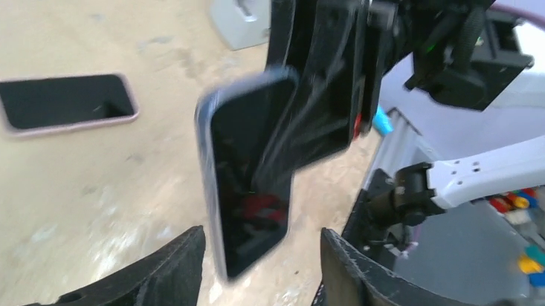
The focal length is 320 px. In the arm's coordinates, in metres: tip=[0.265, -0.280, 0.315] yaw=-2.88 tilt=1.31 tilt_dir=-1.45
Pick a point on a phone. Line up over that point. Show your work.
Phone: pixel (45, 105)
Going straight down, the gripper lands at: (154, 292)
Offset right in the picture ≈ -0.165 m
Offset up in the picture ≈ 0.207 m
Picture right, in the arm's axes = (cos(yaw), sin(yaw)) = (cos(-2.88), sin(-2.88)) = (-0.966, -0.259)
Picture up, in the arm's axes = (-sin(yaw), cos(yaw)) = (0.259, -0.966)
Move = offset right × picture right + offset up × picture up = -0.165 × (-0.966, -0.259) + 0.207 × (0.259, -0.966) = (0.213, -0.157) m
Goal = tip + move = (0.265, -0.280) + (0.213, -0.157) = (0.478, -0.437) m
Length of the move = √(0.213² + (-0.157)²) = 0.265 m
Already lined up (within 0.02 m)? 0.265 ≥ 0.02, so no
